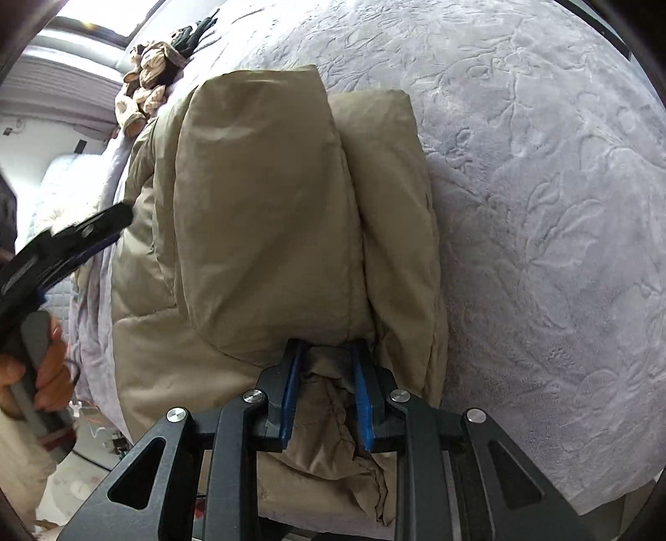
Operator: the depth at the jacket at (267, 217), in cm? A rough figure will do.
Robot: 10 cm.
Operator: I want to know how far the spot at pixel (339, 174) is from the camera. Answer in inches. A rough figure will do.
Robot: 4 in.
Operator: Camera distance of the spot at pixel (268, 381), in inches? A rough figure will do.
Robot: 3 in.
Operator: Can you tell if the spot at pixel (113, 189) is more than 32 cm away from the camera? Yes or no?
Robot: Yes.
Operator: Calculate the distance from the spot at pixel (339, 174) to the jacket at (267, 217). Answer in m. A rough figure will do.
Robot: 0.04 m.
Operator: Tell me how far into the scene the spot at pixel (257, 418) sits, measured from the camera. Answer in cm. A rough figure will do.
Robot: 7 cm.
